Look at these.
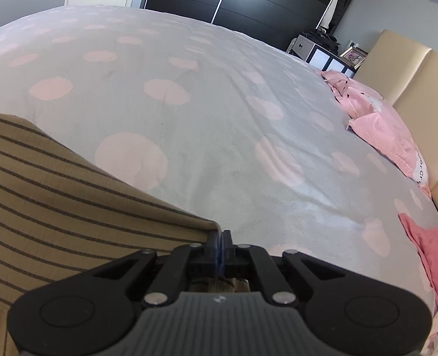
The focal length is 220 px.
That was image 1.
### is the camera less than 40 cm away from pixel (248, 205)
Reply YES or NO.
YES

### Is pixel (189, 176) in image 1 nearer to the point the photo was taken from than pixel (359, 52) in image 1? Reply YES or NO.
YES

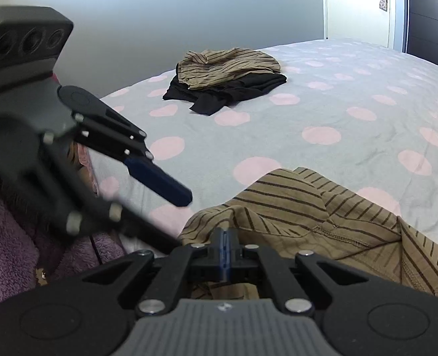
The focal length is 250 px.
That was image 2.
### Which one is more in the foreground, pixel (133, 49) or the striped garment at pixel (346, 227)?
the striped garment at pixel (346, 227)

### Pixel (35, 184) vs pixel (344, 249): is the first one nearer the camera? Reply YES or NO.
YES

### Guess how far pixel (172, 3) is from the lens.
139.8 cm

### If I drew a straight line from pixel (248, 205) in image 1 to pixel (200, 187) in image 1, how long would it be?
4.3 cm

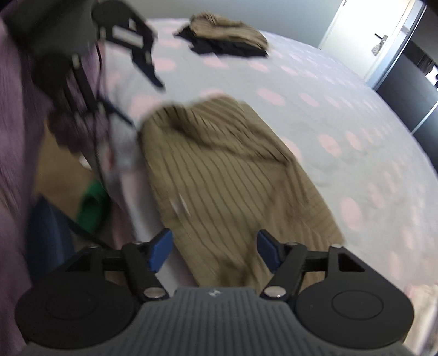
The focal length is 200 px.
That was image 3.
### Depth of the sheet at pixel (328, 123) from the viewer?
48.3 cm

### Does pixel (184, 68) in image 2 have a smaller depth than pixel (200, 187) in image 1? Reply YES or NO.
NO

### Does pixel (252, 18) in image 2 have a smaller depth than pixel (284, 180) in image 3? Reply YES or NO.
NO

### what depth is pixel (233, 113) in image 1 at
28.6 cm

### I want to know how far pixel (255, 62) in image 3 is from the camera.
56.5 cm

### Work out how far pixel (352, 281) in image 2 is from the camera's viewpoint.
6.5 cm

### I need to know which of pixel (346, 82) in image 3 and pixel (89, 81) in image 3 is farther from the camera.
pixel (346, 82) in image 3

